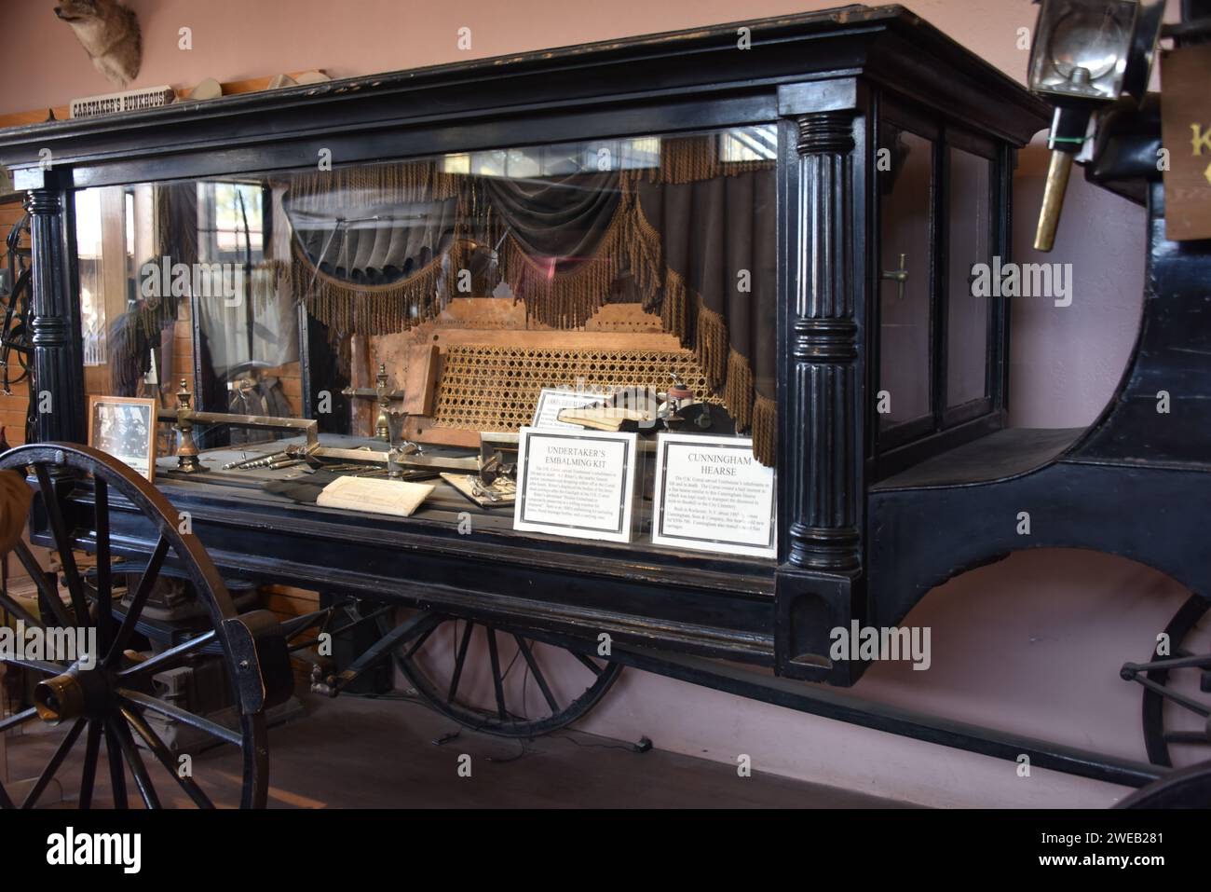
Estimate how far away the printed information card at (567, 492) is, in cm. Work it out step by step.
Opposite edges: (516, 485), (634, 485)
True size ≈ 23.7 cm
Size in pixels = 634 - 516 = 118 px
Focal length ≈ 1120 px
Depth = focal length · true size / size in pixels = 1120 · 23.7 / 118 = 224.9 cm
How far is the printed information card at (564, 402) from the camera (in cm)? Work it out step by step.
Opposite edges: (536, 403), (603, 406)
True size ≈ 16.2 cm
Size in pixels = √((603 - 536)² + (406 - 403)²) = 67 px
Depth = focal length · true size / size in pixels = 1120 · 16.2 / 67 = 270.8 cm
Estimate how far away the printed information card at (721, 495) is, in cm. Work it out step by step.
Opposite edges: (653, 495), (776, 495)
True size ≈ 22.9 cm
Size in pixels = 776 - 653 = 123 px
Depth = focal length · true size / size in pixels = 1120 · 22.9 / 123 = 208.5 cm
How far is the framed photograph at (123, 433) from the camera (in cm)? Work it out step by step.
Opposite edges: (148, 398), (148, 481)
True size ≈ 22.1 cm
Size in pixels = 481 - 398 = 83 px
Depth = focal length · true size / size in pixels = 1120 · 22.1 / 83 = 298.2 cm
